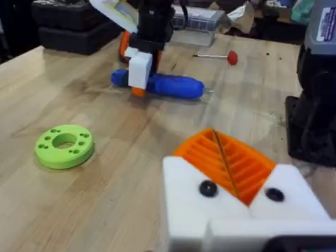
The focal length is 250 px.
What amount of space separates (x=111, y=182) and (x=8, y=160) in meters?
0.168

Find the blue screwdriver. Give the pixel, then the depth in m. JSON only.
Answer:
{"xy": [170, 84], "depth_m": 0.533}

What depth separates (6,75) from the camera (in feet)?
1.953

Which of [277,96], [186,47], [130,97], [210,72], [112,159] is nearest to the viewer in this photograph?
[112,159]

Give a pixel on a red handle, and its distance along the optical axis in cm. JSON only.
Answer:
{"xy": [232, 58], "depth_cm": 72.0}

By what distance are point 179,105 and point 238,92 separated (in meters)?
0.157

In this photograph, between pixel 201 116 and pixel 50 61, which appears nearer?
pixel 201 116

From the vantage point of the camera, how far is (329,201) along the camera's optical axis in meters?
0.364

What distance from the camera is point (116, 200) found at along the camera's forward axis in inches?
13.21

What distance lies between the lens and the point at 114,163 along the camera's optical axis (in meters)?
0.389

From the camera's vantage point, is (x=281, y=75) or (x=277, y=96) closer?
(x=277, y=96)

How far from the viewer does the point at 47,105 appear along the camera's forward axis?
50.4 centimetres

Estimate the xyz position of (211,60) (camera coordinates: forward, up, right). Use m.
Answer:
(0.739, 0.186, 0.124)

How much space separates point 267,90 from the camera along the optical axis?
610 mm

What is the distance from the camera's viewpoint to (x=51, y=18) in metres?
0.681

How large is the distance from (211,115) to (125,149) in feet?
0.630

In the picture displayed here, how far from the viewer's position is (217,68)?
0.697m

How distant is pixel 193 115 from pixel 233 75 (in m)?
0.228

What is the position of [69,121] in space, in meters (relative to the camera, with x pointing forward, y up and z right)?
(0.466, 0.009, -0.184)
